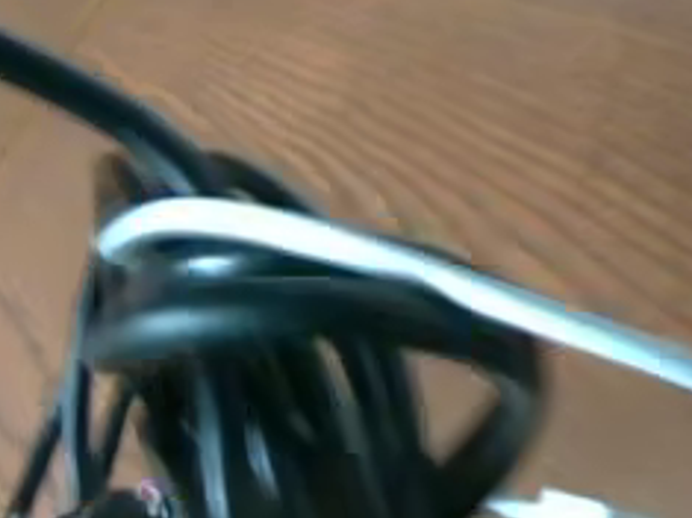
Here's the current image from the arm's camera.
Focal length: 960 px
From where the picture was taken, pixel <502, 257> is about 44.1 centimetres away.
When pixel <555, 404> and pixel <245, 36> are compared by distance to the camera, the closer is pixel <555, 404>.
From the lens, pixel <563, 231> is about 42.1 centimetres away.
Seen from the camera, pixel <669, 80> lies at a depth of 41.0 centimetres.
